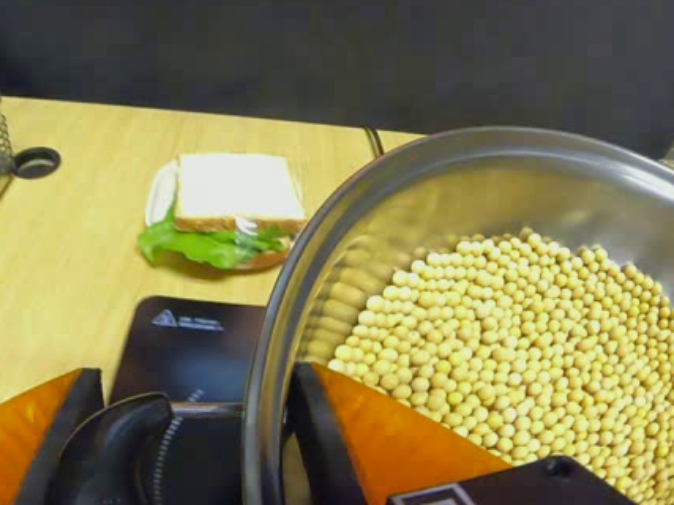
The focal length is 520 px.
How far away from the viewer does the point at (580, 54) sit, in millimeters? 537mm
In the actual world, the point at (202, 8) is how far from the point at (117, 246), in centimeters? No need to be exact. 32cm
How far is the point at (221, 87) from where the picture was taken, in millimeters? 563mm
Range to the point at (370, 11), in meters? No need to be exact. 0.49m
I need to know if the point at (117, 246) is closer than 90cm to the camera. Yes
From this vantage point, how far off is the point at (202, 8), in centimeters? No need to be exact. 47cm
